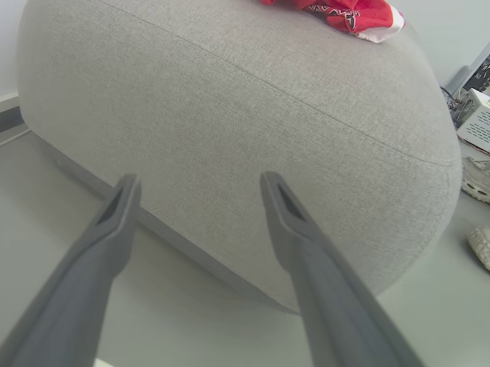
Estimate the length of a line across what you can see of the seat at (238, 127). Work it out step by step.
Real size ≈ 51.7 cm
Endpoints: (18, 41), (452, 212)
Size in the image = √((452 − 18)² + (212 − 41)²) = 466 px
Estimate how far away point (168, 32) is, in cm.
29.9
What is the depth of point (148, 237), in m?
0.499
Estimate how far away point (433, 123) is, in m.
0.278
